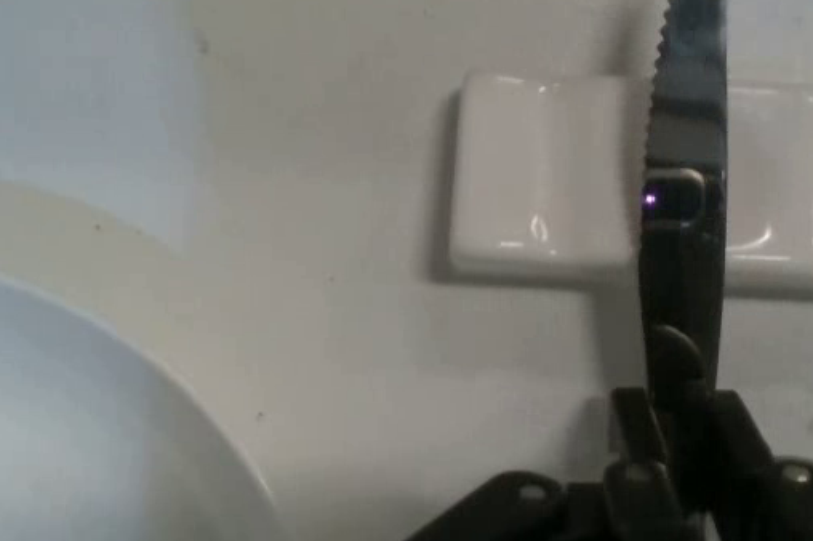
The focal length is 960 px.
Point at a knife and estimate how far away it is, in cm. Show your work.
Position in the image: (684, 197)
Edge pixels: (646, 154), (726, 156)
Size in the image = √((726 - 646)² + (156 - 154)²) = 80 px
Physical size ≈ 1.5 cm
Depth = focal length · physical size / size in the image = 960 · 1.5 / 80 = 18.0 cm
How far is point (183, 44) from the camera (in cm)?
22.1
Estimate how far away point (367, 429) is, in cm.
21.6
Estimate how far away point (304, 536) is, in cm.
21.4
